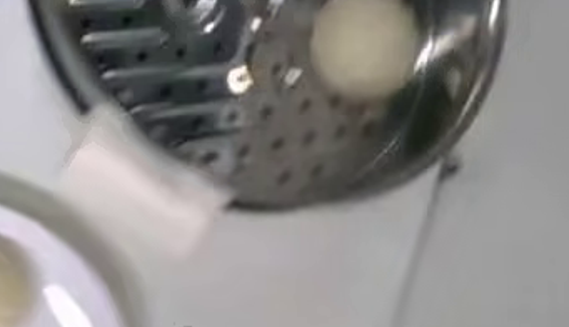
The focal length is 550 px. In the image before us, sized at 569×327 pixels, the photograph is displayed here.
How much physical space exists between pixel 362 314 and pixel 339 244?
0.234 ft

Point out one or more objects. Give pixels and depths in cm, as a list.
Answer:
- steamer (151, 0): 35.1 cm

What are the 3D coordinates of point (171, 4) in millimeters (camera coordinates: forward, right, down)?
(356, -73, -101)

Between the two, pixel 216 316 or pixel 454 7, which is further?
pixel 216 316

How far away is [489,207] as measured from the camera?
1.747 ft

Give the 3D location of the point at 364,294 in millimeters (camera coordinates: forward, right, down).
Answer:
(521, 77, 127)

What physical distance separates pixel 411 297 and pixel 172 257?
0.239 m

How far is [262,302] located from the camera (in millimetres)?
486

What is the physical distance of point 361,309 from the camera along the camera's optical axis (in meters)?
0.517

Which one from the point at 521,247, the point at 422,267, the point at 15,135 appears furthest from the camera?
the point at 422,267

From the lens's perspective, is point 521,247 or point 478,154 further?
point 478,154

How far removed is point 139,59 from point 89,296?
0.202 metres

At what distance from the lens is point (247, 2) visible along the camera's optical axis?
372 mm

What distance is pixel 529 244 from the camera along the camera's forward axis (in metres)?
0.487

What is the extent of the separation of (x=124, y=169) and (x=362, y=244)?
23.4 cm

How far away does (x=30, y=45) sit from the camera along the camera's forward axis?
45.4 centimetres

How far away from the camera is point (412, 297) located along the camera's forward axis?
21.10 inches

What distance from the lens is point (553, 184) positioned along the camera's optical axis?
1.612 ft
